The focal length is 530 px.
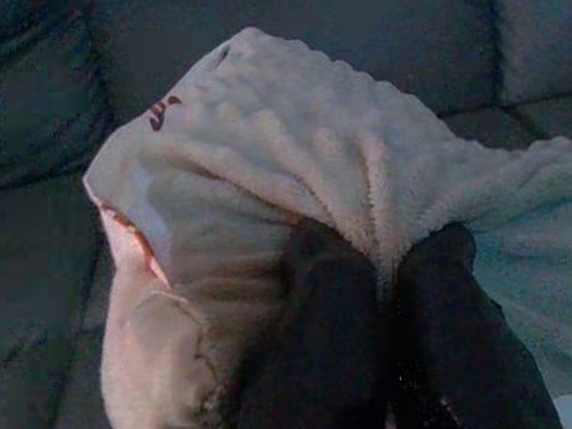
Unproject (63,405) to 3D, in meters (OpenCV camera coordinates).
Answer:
(-0.177, 0.154, 0.440)

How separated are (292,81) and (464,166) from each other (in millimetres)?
63

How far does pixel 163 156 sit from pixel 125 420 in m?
0.064

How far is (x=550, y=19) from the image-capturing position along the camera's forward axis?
673 mm

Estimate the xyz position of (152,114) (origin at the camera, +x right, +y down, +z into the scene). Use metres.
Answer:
(-0.036, -0.027, 0.146)

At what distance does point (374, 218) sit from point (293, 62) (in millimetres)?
96

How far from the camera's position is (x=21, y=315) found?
0.525 metres

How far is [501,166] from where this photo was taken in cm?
11.2

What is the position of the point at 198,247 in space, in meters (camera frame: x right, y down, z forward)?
(-0.016, 0.006, 0.098)

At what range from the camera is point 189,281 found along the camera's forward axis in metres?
0.090

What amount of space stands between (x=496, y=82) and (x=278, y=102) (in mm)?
670

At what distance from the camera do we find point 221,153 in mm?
114

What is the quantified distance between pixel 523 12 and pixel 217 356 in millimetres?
748

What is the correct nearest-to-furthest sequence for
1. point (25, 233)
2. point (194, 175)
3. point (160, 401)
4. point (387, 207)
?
1. point (160, 401)
2. point (387, 207)
3. point (194, 175)
4. point (25, 233)

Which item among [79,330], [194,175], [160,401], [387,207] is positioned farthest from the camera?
[79,330]

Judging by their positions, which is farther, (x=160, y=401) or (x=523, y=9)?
(x=523, y=9)

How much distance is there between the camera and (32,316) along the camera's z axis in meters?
0.523

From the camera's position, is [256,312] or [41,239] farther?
[41,239]

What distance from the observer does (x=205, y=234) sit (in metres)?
0.102

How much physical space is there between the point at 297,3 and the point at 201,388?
661 millimetres

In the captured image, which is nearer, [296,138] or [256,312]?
[256,312]

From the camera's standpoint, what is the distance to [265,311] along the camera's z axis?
0.282ft

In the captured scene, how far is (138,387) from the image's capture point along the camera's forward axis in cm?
7.2
